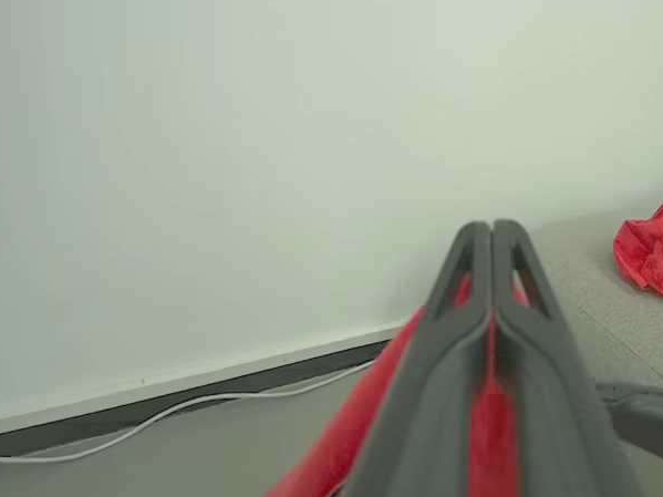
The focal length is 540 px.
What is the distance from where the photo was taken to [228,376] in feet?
2.50

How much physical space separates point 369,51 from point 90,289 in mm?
385

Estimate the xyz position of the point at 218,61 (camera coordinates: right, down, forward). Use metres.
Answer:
(-0.106, -0.181, 0.554)

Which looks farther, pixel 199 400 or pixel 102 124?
pixel 199 400

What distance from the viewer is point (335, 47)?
22.98 inches

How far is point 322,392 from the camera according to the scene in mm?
807

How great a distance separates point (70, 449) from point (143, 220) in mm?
290

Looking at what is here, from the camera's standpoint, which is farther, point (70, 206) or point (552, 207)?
point (552, 207)

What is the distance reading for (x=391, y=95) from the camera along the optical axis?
0.64 m

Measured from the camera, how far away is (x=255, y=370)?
77.6cm

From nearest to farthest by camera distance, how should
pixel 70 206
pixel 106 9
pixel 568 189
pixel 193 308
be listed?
pixel 106 9 < pixel 70 206 < pixel 193 308 < pixel 568 189

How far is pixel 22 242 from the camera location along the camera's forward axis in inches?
23.08

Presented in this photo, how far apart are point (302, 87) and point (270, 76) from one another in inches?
1.42

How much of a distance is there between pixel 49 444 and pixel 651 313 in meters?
0.68

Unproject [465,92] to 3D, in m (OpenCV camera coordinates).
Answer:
(0.167, -0.199, 0.668)

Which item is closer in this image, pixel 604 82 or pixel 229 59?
pixel 229 59

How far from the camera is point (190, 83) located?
558 mm

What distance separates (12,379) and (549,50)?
730 mm

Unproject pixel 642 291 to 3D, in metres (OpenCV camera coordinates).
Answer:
(0.319, 0.048, 0.515)

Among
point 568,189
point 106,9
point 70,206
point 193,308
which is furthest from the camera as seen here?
point 568,189

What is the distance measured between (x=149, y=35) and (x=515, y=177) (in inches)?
20.18

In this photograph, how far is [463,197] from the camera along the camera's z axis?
2.519 ft

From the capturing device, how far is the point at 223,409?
2.539 feet
